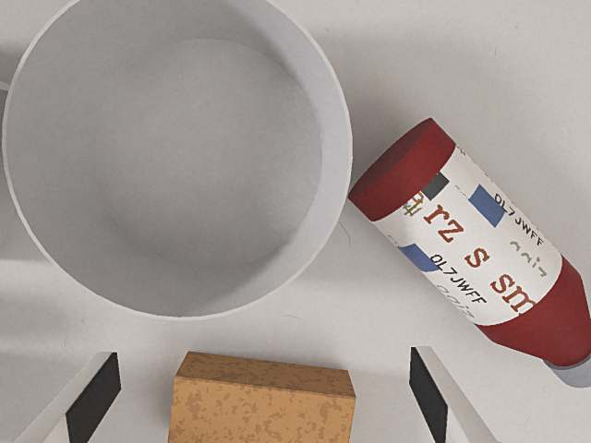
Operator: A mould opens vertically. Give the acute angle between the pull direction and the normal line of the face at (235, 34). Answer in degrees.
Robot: 82
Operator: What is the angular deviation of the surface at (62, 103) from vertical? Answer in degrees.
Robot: 4
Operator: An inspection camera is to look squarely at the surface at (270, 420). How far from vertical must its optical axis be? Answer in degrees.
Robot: 0
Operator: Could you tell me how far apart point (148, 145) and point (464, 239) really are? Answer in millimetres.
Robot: 156
